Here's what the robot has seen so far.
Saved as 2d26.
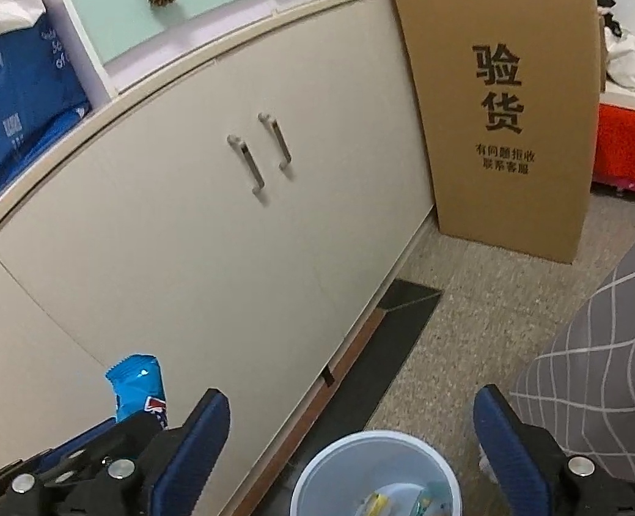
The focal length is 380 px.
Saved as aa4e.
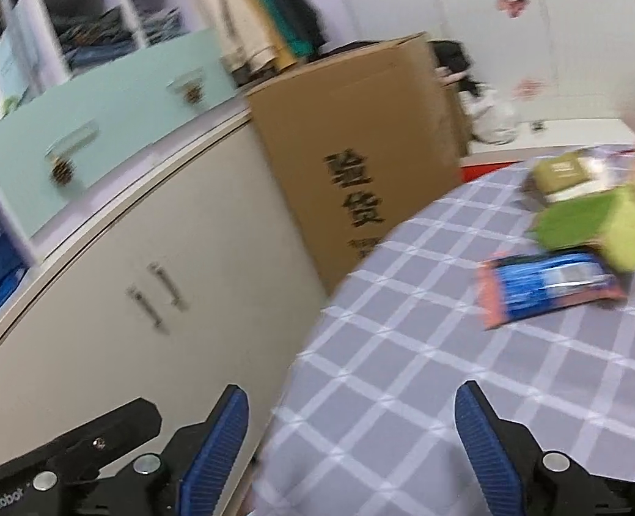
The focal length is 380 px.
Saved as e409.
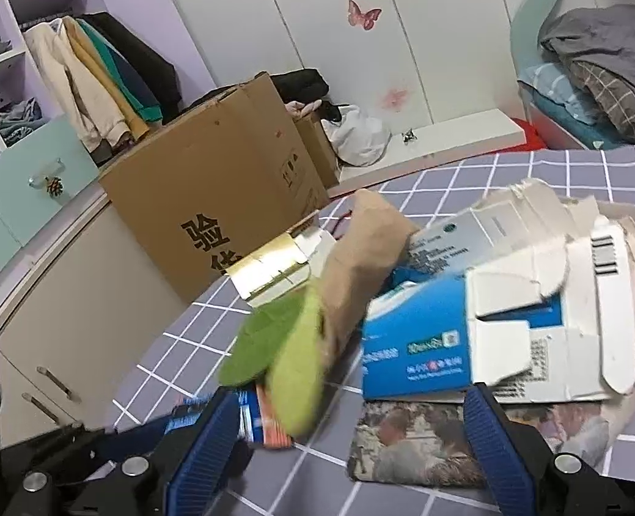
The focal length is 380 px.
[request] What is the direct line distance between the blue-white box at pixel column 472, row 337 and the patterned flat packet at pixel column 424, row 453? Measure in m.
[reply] 0.048 metres
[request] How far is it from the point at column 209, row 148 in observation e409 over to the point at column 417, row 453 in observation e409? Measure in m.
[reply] 0.780 metres
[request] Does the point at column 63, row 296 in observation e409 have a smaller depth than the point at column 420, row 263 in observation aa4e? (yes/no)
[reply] no
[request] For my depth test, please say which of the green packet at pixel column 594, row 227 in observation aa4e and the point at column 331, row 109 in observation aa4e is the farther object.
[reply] the point at column 331, row 109 in observation aa4e
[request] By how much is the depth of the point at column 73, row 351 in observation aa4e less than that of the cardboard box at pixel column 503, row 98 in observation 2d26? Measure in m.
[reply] 0.182 metres
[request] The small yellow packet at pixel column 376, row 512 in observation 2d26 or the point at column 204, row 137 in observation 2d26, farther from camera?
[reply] the small yellow packet at pixel column 376, row 512 in observation 2d26
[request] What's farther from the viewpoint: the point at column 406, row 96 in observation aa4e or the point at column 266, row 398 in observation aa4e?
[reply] the point at column 266, row 398 in observation aa4e
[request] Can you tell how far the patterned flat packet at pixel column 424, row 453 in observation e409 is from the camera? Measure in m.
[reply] 0.124 metres
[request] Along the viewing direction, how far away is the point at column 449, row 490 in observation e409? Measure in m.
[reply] 0.119 metres
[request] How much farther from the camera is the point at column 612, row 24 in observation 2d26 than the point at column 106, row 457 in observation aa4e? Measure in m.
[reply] 0.620 metres
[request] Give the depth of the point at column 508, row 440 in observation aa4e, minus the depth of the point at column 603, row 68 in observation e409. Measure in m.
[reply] -0.588 metres
